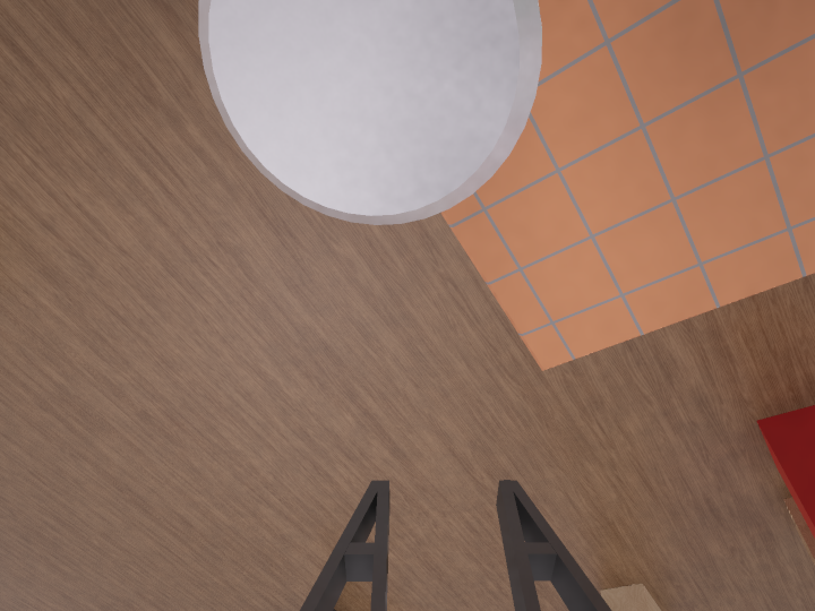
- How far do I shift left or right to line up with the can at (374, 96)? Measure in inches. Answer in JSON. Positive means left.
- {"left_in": 0.6}
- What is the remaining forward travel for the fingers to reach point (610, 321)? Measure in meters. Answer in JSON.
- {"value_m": 0.129}
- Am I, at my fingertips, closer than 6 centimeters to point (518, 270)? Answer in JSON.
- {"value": false}
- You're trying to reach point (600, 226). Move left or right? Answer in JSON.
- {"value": "right"}
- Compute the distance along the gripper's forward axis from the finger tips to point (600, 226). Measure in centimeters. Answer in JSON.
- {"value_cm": 12.8}
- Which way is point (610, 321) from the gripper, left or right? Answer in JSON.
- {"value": "right"}
